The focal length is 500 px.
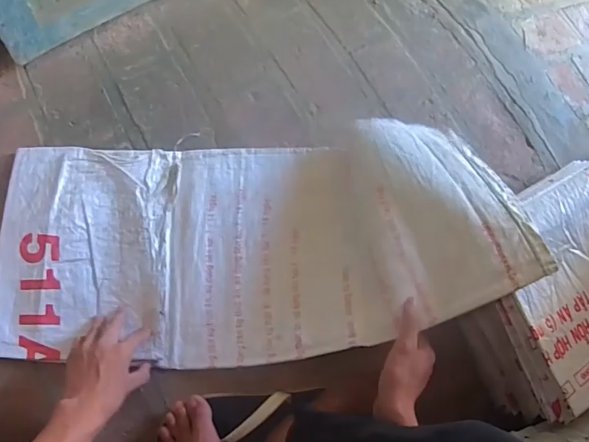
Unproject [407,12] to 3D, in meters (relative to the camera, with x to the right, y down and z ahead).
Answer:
(0.233, -0.403, 0.896)

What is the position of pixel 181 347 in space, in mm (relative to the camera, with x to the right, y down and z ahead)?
(-150, 171, 641)

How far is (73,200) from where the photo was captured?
2.164 ft

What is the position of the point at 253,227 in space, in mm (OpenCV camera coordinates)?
(-60, 9, 715)

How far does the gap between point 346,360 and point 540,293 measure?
0.281 metres

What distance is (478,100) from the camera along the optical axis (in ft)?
2.805

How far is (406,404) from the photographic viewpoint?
1.683 feet

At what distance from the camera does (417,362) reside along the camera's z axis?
534 millimetres

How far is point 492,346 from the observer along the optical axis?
0.619 meters

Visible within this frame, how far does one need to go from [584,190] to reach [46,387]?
0.808 meters

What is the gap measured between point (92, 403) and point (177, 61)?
55.6cm

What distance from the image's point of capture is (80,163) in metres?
0.680

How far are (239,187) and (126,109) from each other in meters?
0.219

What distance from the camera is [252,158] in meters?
0.744

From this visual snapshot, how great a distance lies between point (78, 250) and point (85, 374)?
197 mm

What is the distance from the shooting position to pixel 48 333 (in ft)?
1.978

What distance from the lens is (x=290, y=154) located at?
2.488 ft
